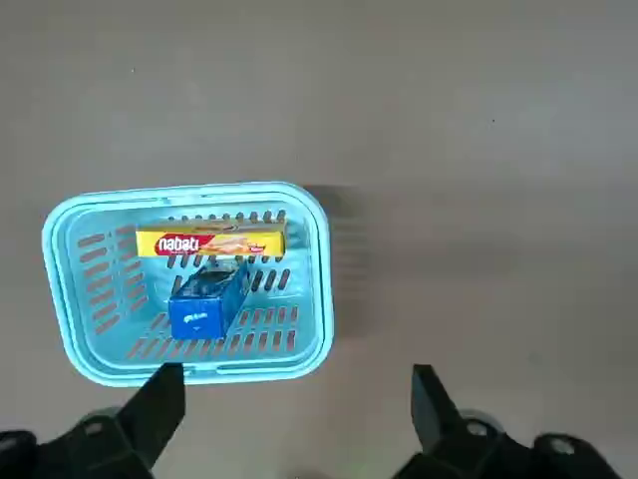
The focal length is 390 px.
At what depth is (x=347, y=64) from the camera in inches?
22.00

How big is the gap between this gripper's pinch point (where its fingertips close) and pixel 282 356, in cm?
34.2

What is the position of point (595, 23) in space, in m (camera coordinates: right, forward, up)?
(0.391, 0.546, 0.315)

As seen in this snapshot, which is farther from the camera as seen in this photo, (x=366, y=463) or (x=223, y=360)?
(x=366, y=463)

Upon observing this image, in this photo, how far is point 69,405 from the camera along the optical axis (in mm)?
680

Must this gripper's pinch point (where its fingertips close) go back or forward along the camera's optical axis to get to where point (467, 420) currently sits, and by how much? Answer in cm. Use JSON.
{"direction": "back", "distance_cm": 5.6}

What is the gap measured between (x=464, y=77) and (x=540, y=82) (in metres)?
0.114

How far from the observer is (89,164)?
0.590 metres

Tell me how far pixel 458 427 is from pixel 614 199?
0.668 metres

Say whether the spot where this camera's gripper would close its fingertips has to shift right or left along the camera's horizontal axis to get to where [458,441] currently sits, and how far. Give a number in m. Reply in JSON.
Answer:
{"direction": "right", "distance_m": 0.041}

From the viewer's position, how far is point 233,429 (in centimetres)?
68.9

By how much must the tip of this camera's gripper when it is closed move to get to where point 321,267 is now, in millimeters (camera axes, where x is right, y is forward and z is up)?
(9, 284, 25)

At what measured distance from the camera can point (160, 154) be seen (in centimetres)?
58.7

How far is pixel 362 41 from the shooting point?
0.552 m

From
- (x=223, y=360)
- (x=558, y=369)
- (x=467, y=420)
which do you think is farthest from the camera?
(x=558, y=369)

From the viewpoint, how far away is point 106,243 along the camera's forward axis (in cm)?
51.8

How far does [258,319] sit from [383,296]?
20.5 centimetres

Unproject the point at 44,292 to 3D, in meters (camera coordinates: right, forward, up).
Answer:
(-0.458, 0.635, -0.079)

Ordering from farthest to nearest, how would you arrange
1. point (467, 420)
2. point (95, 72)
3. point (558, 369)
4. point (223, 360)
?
1. point (558, 369)
2. point (95, 72)
3. point (223, 360)
4. point (467, 420)

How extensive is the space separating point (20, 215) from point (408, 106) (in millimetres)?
626

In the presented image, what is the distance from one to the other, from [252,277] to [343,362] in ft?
0.697

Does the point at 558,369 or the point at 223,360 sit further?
the point at 558,369

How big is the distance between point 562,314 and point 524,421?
0.208 metres

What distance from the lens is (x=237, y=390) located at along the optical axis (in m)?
0.672

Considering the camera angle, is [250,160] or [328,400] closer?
[250,160]

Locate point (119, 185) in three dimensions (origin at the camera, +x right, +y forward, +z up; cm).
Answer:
(-31.3, 59.7, 9.3)

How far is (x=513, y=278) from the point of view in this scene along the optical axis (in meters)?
0.628
